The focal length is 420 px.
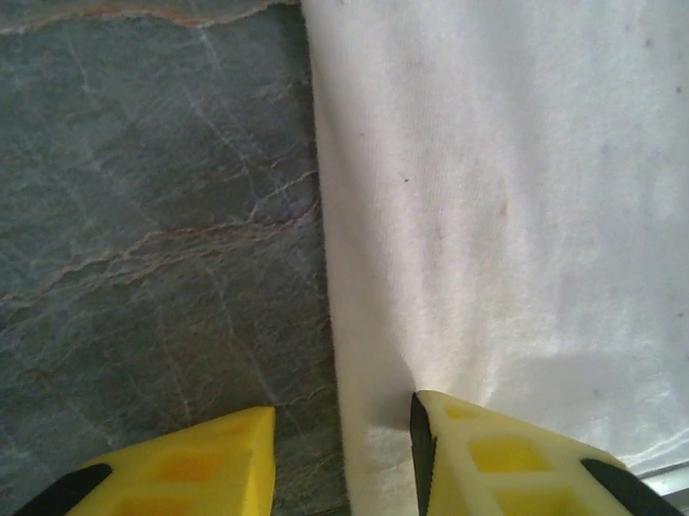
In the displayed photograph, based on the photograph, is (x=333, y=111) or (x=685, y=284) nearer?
(x=333, y=111)

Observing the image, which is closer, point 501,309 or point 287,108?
point 287,108

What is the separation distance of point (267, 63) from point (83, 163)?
0.129 feet

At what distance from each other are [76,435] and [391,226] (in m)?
0.078

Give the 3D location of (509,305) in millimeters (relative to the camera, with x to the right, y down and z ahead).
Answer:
(43, 12, 107)

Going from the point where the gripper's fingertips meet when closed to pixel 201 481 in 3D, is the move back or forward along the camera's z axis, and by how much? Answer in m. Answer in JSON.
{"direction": "back", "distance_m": 0.024}

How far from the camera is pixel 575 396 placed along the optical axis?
117mm

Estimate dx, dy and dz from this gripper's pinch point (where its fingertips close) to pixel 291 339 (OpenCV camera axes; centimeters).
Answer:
(-1.2, -1.7, -0.1)

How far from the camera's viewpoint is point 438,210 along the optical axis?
3.78 inches

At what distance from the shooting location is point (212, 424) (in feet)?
0.262

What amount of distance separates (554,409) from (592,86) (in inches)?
3.34

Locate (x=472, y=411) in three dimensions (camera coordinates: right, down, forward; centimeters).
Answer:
(2.6, 2.9, 8.1)

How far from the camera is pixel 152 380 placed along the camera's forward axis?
86mm

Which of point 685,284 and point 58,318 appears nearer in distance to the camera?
point 58,318

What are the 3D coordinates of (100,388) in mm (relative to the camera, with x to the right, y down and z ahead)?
(-48, 26, 84)

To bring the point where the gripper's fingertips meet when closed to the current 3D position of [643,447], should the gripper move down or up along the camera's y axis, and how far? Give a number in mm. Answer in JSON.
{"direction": "down", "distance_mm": 22}

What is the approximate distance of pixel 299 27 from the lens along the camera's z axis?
0.083 meters

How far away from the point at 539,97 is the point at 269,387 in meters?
0.091

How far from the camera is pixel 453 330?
0.103 metres

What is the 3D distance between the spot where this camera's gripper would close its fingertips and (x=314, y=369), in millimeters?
12

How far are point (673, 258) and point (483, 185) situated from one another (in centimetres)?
6.6

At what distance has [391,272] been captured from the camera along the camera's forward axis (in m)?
0.096

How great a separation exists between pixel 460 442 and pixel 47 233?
0.269 feet

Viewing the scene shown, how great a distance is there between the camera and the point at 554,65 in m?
0.097

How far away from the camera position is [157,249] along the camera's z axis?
0.271ft
